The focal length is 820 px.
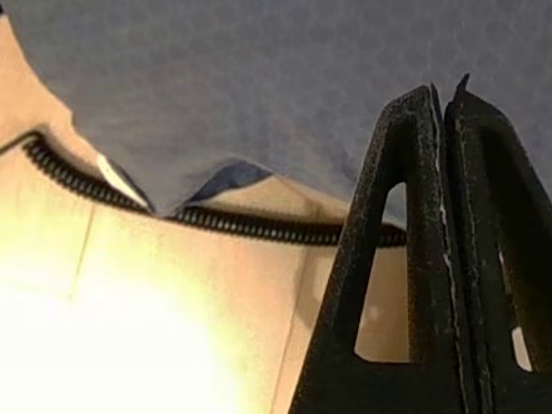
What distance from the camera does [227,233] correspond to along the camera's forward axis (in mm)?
774

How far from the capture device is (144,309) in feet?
2.57

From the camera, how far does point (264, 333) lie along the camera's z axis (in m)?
0.78

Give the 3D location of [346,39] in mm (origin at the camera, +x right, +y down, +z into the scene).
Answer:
(18, -42, 202)

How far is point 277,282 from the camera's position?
2.538 ft

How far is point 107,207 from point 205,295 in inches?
4.85

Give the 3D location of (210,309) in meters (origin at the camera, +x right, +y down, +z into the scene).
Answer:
(-0.059, 0.095, 0.778)

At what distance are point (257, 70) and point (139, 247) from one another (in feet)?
1.92

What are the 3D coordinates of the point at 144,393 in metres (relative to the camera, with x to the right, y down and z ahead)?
(-0.120, 0.173, 0.787)

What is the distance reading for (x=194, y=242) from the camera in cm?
77.6

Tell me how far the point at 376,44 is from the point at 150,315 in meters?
0.61

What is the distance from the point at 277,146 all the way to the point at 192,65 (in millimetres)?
35

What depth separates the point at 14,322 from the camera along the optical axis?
788 millimetres

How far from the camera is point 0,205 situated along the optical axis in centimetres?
78.1

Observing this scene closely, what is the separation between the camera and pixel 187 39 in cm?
20.6

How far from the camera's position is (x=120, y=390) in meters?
0.79
